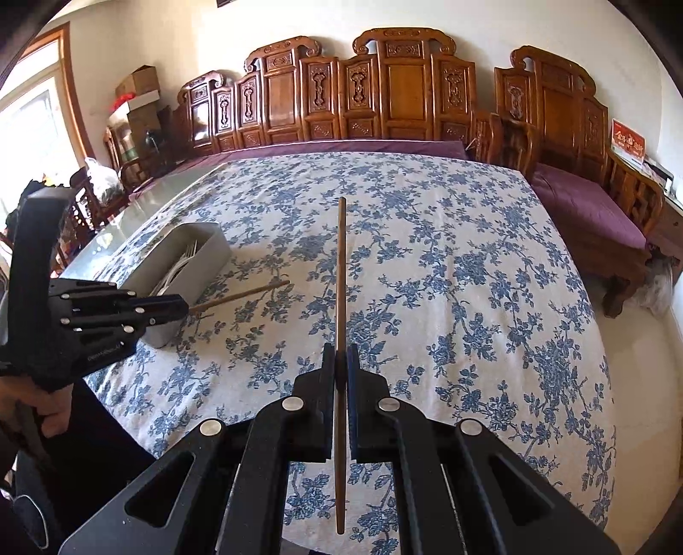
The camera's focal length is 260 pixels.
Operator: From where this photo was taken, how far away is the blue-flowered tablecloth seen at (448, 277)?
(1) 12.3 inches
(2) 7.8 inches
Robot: 1
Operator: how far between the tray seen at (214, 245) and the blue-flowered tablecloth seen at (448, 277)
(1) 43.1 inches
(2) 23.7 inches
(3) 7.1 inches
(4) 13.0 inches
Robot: 4
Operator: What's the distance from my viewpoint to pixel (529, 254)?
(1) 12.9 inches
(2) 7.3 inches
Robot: 1
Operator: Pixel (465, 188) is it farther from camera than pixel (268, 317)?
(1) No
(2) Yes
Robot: 2
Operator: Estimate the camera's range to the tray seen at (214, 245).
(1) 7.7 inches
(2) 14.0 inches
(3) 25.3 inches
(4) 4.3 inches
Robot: 2
